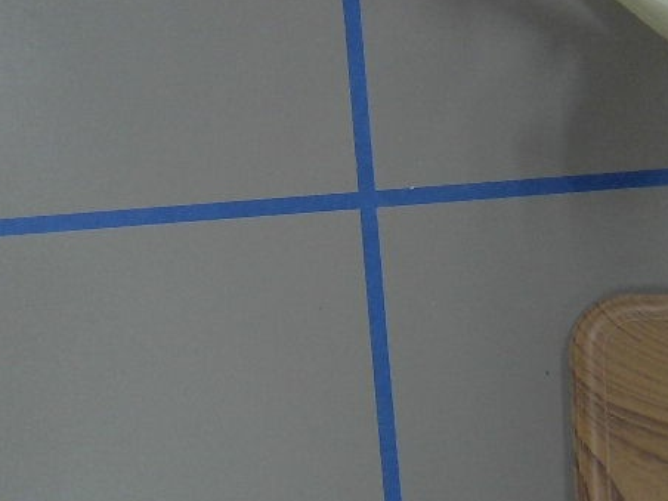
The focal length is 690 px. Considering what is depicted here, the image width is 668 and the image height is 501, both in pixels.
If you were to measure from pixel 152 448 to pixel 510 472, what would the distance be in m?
0.211

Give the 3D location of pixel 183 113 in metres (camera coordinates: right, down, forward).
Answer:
(-0.088, -0.081, 0.403)

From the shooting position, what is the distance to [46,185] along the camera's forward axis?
1.306 ft

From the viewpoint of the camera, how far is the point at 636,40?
41.7 centimetres

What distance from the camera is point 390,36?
0.410 metres

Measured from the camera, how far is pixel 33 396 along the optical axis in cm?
39.3

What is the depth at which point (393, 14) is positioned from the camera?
0.411m

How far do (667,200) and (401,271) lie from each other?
0.163 m

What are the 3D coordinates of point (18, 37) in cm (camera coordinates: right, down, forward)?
(-18.5, -12.5, 40.0)

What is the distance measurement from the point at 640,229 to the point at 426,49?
165mm

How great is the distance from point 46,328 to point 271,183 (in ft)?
0.515

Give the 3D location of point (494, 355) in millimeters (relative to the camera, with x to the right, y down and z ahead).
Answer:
(94, 62, 406)

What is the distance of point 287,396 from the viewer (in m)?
0.400

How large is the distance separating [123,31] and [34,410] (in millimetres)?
228

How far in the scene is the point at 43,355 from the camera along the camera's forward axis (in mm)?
394

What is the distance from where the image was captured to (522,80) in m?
0.413

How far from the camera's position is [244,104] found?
1.328 ft

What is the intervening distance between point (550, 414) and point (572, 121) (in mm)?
173
